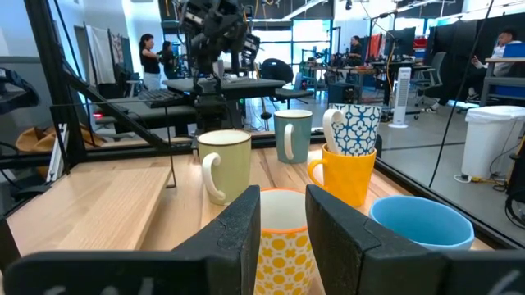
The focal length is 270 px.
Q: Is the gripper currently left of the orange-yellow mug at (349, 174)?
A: yep
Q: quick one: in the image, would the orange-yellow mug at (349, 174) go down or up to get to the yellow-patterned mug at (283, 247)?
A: down
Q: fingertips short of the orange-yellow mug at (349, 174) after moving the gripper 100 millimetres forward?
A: yep
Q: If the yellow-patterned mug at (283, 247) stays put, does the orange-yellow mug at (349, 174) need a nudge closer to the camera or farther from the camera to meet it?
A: closer
